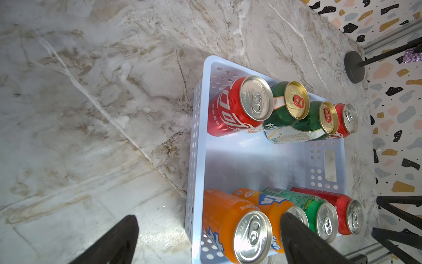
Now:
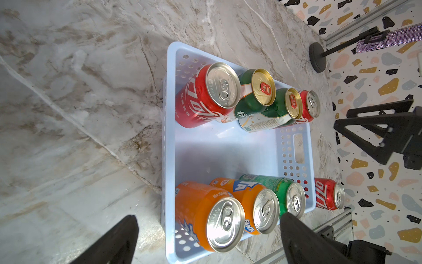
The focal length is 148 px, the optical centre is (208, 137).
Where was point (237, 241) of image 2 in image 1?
[263, 257]
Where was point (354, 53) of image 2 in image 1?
[400, 62]
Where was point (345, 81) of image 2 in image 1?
[388, 93]
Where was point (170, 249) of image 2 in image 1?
[195, 254]
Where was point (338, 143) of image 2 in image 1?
[376, 162]
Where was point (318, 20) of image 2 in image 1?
[356, 27]
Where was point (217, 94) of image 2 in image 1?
[250, 107]
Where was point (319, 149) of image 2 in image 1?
[353, 167]
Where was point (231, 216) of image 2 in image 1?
[258, 231]
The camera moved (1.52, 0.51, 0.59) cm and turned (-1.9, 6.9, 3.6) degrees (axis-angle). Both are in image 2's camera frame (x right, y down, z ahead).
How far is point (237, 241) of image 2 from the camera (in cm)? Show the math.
Match in image 1: (263, 257)
Lens distortion: small, but non-square pixels can throw off triangulation
Depth by eye ≈ 16.7 cm
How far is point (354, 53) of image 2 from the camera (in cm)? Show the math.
Match in image 1: (400, 62)
Lens distortion: small, but non-square pixels can throw off triangulation
Depth by eye ≈ 64.6 cm
